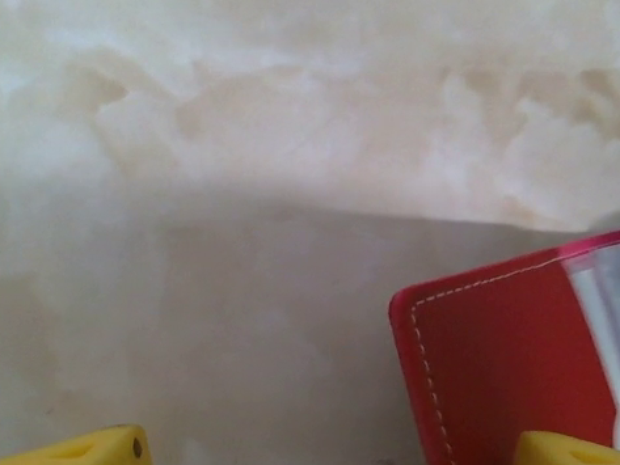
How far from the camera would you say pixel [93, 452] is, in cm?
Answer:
7.8 centimetres
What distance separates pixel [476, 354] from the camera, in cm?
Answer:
11.0 centimetres
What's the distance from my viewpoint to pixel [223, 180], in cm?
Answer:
12.3 centimetres
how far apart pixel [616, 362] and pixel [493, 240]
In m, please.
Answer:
0.045 metres
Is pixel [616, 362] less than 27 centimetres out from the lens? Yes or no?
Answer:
yes
